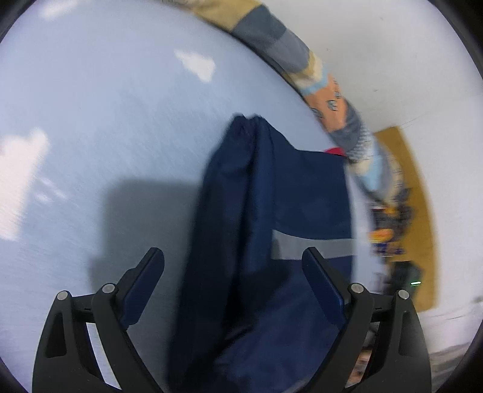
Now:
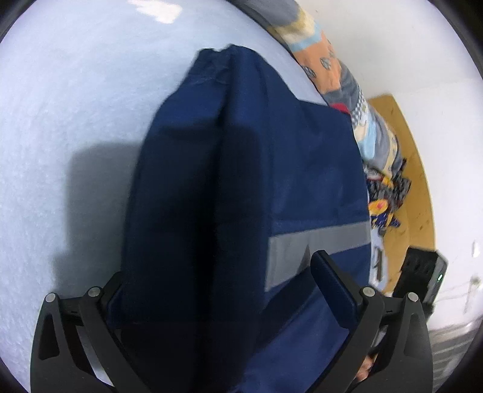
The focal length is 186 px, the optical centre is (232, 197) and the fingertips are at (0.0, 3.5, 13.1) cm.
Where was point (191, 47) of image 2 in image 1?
[225, 104]
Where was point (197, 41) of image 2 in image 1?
[229, 97]
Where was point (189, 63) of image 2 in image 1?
[226, 121]
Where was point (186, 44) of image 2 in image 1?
[221, 102]
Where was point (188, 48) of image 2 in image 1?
[223, 105]
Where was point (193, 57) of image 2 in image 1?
[229, 118]
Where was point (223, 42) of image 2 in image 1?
[249, 96]
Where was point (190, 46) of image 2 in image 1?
[224, 103]
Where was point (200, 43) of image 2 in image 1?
[232, 100]
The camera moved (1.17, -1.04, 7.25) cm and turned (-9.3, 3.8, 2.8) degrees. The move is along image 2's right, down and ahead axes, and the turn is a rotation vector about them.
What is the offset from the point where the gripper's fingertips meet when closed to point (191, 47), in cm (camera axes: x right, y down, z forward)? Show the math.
Match in image 1: (225, 104)
Lens distortion: too large to triangulate
Estimated depth ~ 14.3 cm
Right of the camera ~ -4.2 cm
Down from the camera ~ -15.6 cm
Offset = (right, down, depth) - fingertips = (-4.2, -15.6, 14.3) - (0.0, 3.5, 13.1) = (-4.2, -19.1, 1.2) cm
Between the fingers? no
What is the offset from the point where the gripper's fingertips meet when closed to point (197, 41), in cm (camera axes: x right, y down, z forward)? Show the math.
Match in image 1: (229, 97)
Lens distortion: too large to triangulate
Estimated depth ~ 15.1 cm
Right of the camera ~ -3.9 cm
Down from the camera ~ -17.4 cm
Offset = (right, down, depth) - fingertips = (-3.9, -17.4, 15.1) - (0.0, 3.5, 13.1) = (-3.9, -20.9, 2.0) cm
Between the fingers? no
